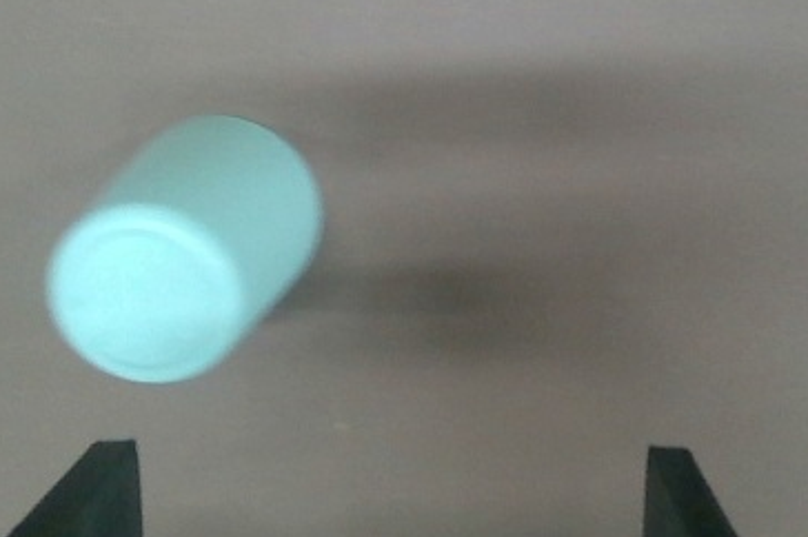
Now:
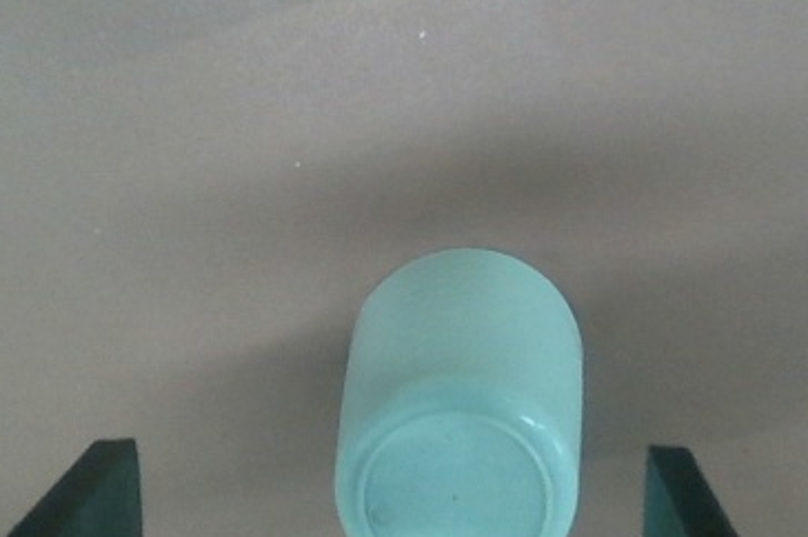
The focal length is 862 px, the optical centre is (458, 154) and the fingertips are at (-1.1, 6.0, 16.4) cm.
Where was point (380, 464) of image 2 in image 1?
[85, 262]
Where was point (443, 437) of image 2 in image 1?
[144, 254]
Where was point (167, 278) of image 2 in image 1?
out of view
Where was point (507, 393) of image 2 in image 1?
[212, 235]
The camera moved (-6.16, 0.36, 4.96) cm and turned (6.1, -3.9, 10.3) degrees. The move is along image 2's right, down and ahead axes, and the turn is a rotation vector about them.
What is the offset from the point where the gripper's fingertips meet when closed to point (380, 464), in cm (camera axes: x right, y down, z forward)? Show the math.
In image 1: (85, 262)
Lens distortion: small
With the camera's turn undone = (85, 262) rotated by (-6.1, 3.9, -10.3) degrees = (178, 412)
Parallax in x = 178 - 380 = -202 px
Pixels from centre = 178 - 458 = -280 px
Depth = (focal length * move right - pixels from centre * move ahead) / parallax = (862 * (-6.16) - (-280) * 4.96) / (-202) = (-5309.92 - (-1388.8)) / (-202) = -3921.12 / (-202) = 19.4 cm
Right of the camera = (x - centre x) * depth / focal length = (380 - 458) * 19.4 / 862 = -1.8 cm
Down from the camera = (y - centre y) * depth / focal length = (464 - 154) * 19.4 / 862 = 7.0 cm
Offset = (right, down, depth) - fingertips = (-1.8, 7.0, 19.4) - (-1.1, 6.0, 16.4) = (-0.7, 1.0, 3.0) cm
Between the fingers? no
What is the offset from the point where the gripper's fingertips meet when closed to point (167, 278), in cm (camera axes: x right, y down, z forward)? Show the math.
In image 1: out of view, so can't triangulate
Depth ≈ 27.6 cm
Right of the camera = (x - centre x) * depth / focal length = (167 - 458) * 27.6 / 862 = -9.3 cm
Down from the camera = (y - centre y) * depth / focal length = (278 - 154) * 27.6 / 862 = 4.0 cm
Offset = (right, down, depth) - fingertips = (-9.3, 4.0, 27.6) - (-1.1, 6.0, 16.4) = (-8.2, -2.0, 11.2) cm
Between the fingers? no
